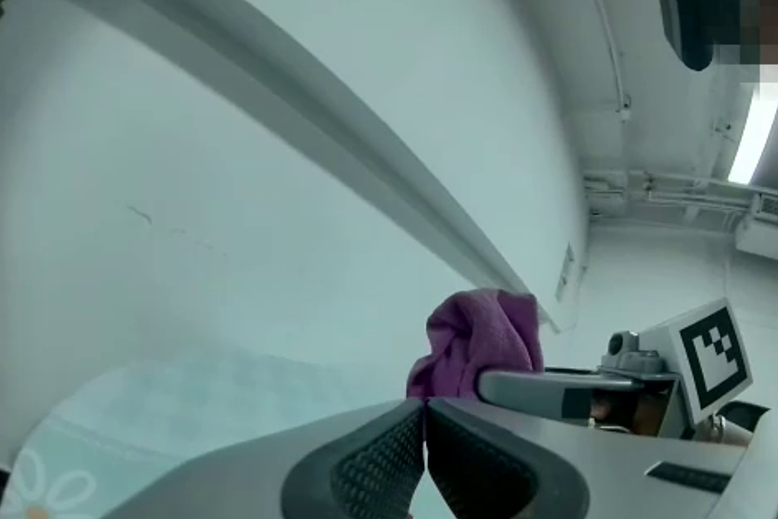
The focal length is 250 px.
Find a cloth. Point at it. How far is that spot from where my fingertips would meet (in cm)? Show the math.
Where the fingertips would meet: at (436, 392), depth ≈ 11.0 cm
Cloth: at (474, 341), depth ≈ 17.1 cm
Forward = object depth - fingertip depth = 17.1 - 11.0 = 6.1 cm
Right of the fingertips ≈ 3.1 cm
Down from the fingertips ≈ -0.9 cm
Straight-line distance = √(forward² + right² + down²) = √(6.1² + 3.1² + (-0.9)²) = 6.9 cm
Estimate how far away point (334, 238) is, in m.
0.730
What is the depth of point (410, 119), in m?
0.655
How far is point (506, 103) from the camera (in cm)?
101.2
